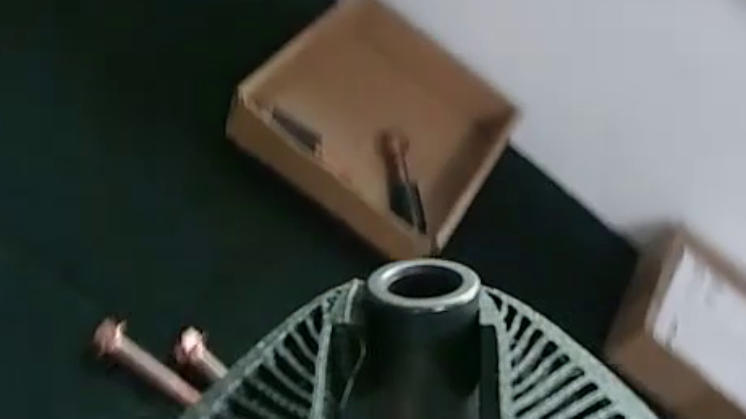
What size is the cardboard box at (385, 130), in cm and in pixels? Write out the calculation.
True span ≈ 16.5 cm
Endpoints: (280, 52), (473, 195)
Span in the image = sqrt((473 - 280)^2 + (195 - 52)^2) = 240 px
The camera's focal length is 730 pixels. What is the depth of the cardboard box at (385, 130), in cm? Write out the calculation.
Depth = focal length * true span / span in the image = 730 * 16.5 / 240 = 50.2 cm
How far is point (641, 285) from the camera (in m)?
0.56
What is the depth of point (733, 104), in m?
0.51
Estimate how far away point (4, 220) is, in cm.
39.1
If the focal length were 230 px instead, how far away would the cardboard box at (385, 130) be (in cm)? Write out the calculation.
Depth = focal length * true span / span in the image = 230 * 16.5 / 240 = 15.8 cm
